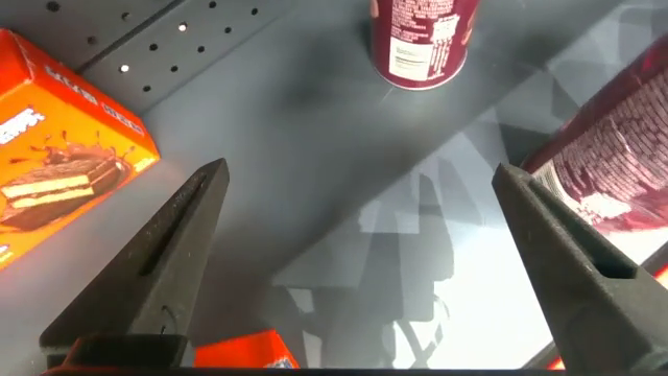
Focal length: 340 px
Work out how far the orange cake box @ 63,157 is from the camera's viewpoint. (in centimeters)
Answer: 19.2 centimeters
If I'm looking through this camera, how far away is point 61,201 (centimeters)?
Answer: 21.7 centimeters
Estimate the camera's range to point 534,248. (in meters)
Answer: 0.099 meters
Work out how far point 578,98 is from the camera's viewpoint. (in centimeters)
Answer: 22.0 centimeters
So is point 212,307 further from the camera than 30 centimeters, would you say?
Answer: nope
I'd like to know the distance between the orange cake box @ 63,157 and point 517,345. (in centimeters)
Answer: 26.9 centimeters
